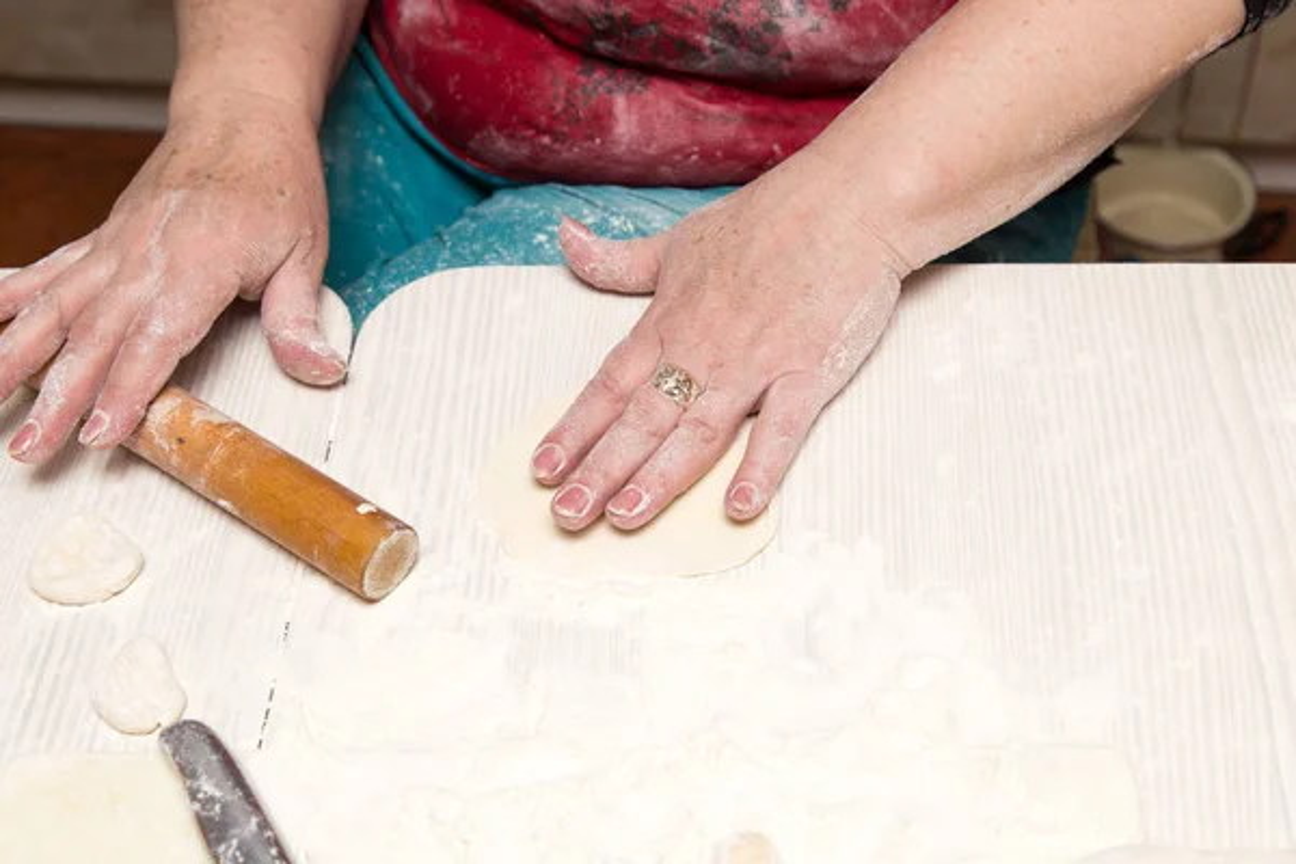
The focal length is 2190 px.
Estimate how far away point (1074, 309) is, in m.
0.97
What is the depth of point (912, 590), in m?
0.86
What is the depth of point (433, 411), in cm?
94.8
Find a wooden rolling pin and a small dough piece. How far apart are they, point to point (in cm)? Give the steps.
Wooden rolling pin: pixel (273, 493), depth ≈ 87.7 cm
Small dough piece: pixel (603, 543), depth ≈ 89.3 cm
Difference across the image ≈ 13.4 cm
Depth difference = 89.3 − 87.7 = 1.6 cm
Straight-line distance = √(difference across the image² + depth difference²) = √(13.4² + 1.6²) = 13.5 cm
